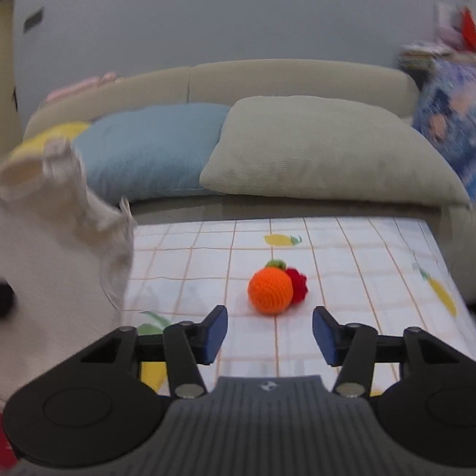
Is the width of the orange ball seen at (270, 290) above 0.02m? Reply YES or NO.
YES
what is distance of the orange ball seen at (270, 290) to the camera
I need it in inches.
The orange ball seen at (270, 290) sits about 9.6in away.
